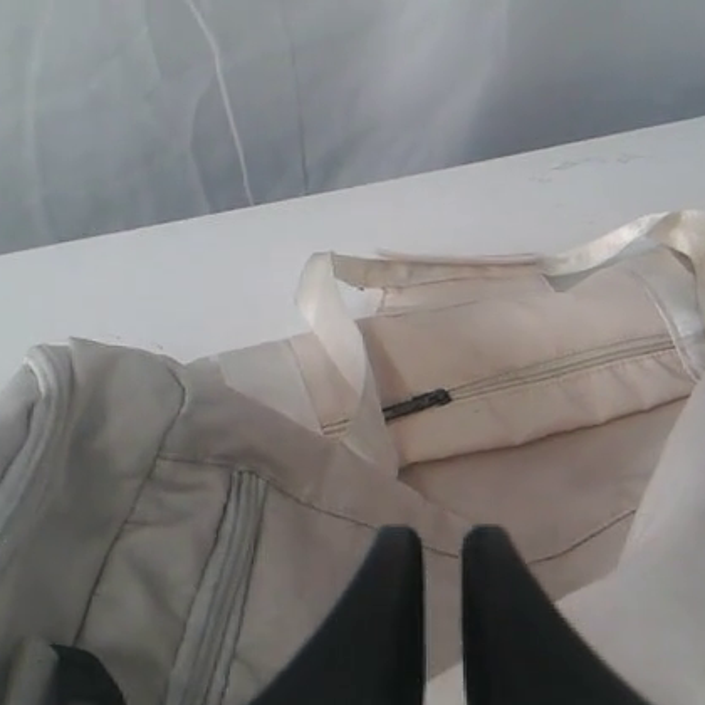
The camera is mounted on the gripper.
fingertip plane to the inner zip pocket seen at [532, 376]:
0.322 meters
lateral move to align with the inner zip pocket seen at [532, 376]:
right by 0.054 meters
